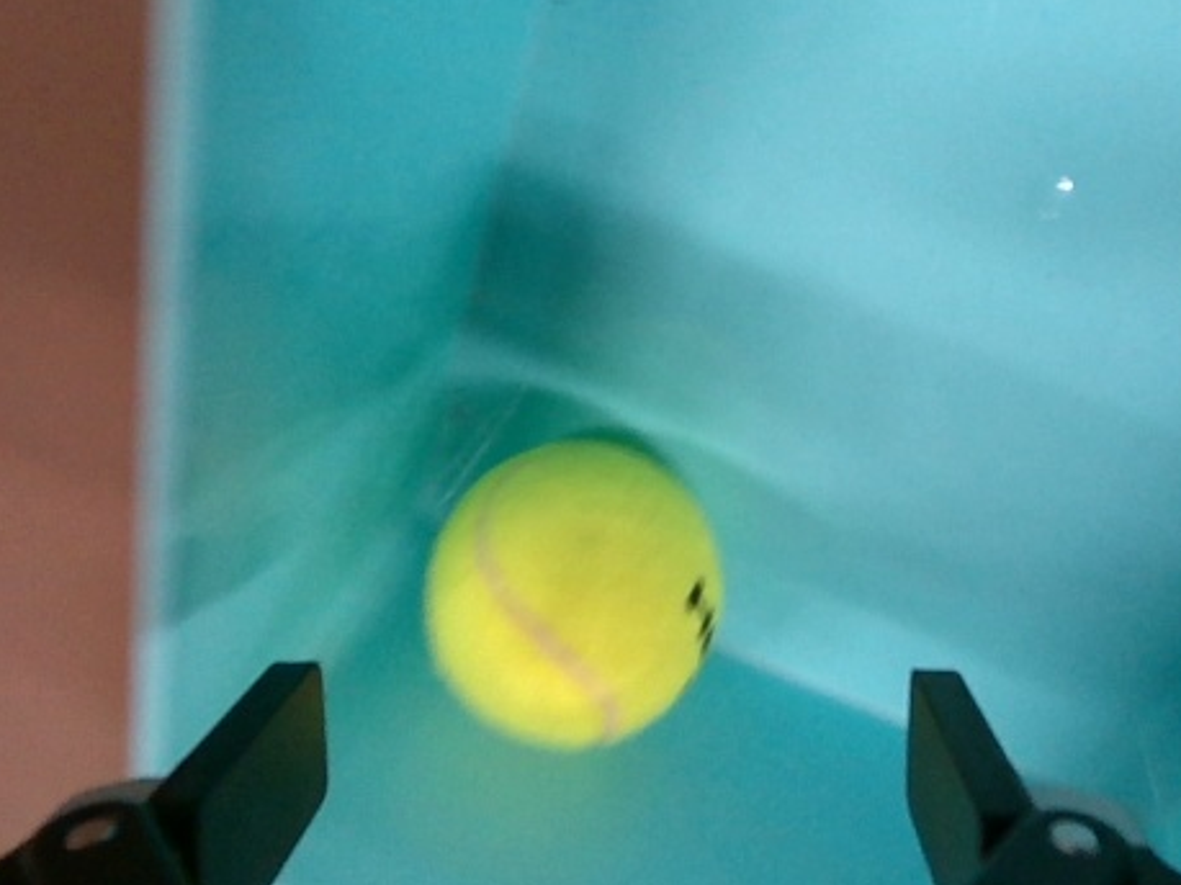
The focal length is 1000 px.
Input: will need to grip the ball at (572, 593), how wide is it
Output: about 6.7cm
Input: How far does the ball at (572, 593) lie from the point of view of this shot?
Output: about 20.4cm
